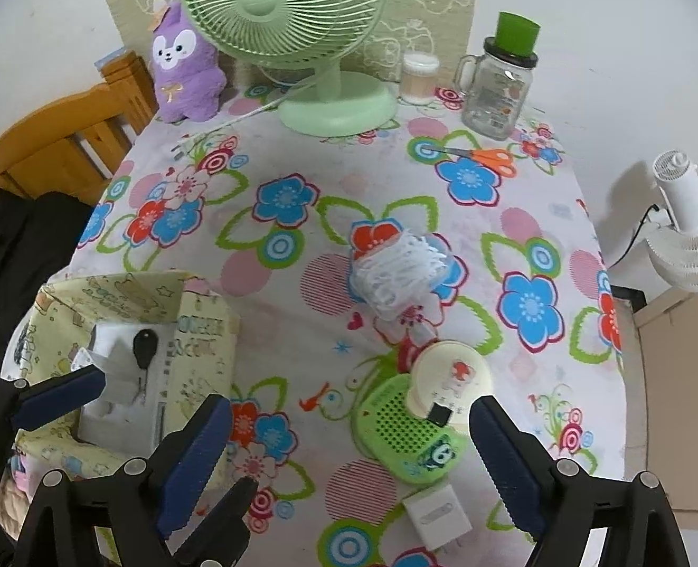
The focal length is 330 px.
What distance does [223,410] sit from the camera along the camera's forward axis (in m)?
0.101

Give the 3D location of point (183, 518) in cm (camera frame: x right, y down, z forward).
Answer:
(-4.5, 6.2, 6.2)

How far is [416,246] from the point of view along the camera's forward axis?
303 millimetres

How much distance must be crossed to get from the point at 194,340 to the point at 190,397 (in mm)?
38

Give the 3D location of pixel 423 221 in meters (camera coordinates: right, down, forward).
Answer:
(0.079, -0.067, 0.336)

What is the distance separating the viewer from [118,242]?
1.140 feet

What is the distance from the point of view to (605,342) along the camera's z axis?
26.7 centimetres

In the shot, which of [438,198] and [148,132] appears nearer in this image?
[438,198]

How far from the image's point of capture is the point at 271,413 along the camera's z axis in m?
0.254

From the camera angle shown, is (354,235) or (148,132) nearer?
(354,235)

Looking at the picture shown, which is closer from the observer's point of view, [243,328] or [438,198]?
[243,328]

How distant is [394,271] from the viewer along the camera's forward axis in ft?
0.951

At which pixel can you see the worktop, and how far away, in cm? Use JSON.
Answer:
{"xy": [300, 246], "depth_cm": 32.6}

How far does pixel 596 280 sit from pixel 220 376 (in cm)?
40.3

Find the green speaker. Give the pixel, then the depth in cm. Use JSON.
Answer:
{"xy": [401, 433], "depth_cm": 23.6}

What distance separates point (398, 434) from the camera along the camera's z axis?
23.7 centimetres

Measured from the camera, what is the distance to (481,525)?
0.660 ft

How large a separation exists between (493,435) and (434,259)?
22.4 cm

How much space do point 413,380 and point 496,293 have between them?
0.126 m
